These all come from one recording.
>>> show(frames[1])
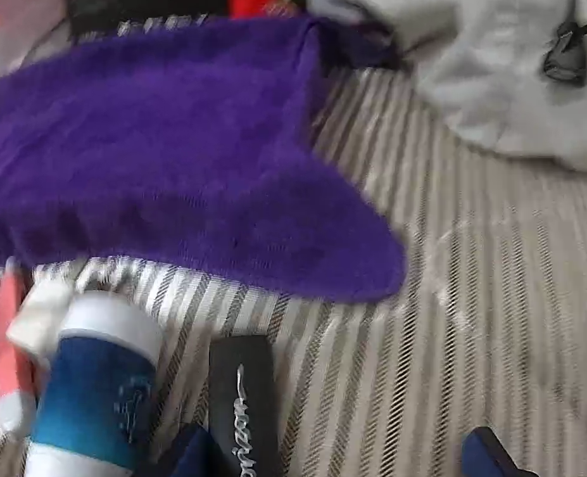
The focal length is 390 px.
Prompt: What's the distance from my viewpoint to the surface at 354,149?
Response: 8.2 inches.

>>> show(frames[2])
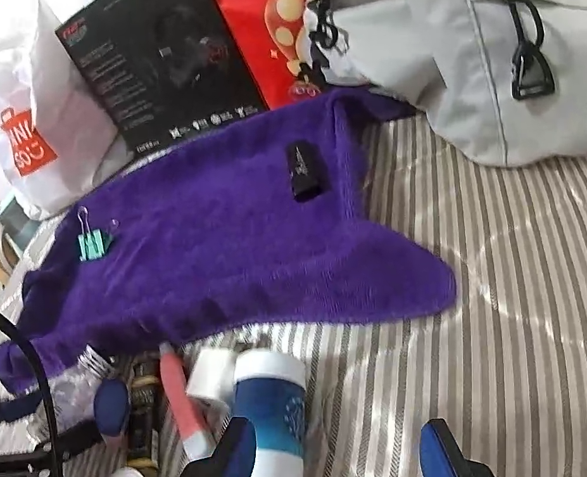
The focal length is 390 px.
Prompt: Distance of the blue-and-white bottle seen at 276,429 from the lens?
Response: 5.8 inches.

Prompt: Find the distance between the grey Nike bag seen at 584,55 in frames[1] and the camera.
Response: 5.5 inches.

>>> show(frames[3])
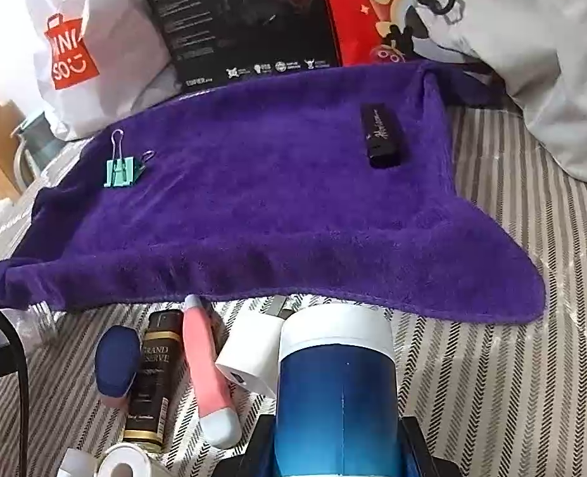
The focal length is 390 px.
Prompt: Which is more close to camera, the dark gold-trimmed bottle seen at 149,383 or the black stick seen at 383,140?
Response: The dark gold-trimmed bottle.

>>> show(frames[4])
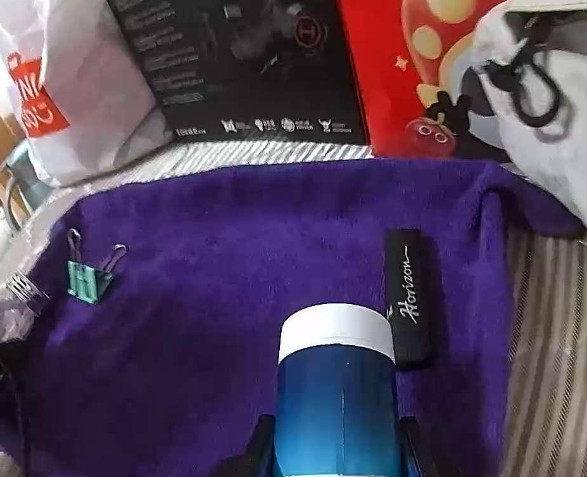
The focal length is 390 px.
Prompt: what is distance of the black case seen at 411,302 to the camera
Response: 6.8 inches.

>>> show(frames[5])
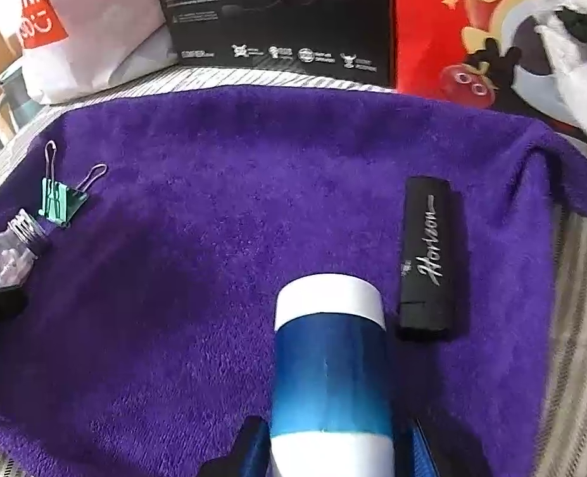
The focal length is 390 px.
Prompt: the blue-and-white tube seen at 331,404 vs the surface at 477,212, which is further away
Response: The surface at 477,212.

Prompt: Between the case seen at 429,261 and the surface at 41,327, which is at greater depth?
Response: The surface at 41,327.

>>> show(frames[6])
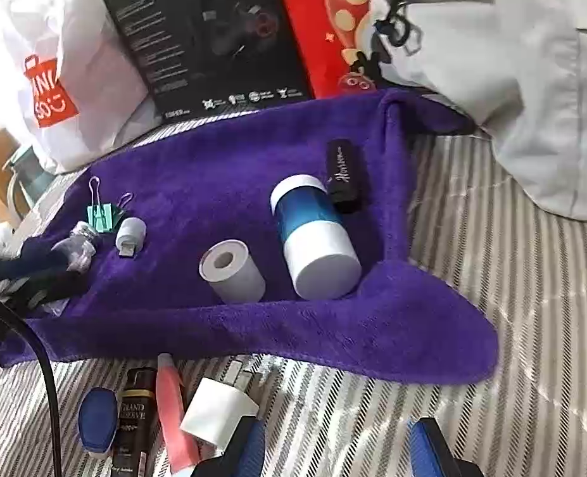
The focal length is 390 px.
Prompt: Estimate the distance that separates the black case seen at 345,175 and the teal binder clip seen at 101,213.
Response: 9.1 inches.

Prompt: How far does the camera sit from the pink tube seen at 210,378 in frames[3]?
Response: 6.6 inches.

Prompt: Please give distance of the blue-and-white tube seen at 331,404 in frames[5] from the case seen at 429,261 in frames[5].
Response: 2.9 inches.

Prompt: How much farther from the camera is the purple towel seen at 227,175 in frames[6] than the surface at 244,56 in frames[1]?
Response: 2.4 inches.

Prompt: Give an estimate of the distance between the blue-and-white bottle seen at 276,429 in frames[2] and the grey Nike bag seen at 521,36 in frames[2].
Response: 9.7 inches.

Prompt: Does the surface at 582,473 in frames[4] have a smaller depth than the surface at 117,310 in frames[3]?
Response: Yes.

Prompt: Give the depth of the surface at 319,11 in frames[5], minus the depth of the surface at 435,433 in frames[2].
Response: 5.6 inches.

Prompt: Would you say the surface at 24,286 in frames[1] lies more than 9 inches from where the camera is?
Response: No.

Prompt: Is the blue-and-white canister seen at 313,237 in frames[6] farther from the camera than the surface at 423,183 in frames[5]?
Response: Yes.

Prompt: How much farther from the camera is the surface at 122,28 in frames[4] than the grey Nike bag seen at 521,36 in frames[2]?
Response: 4.9 inches.

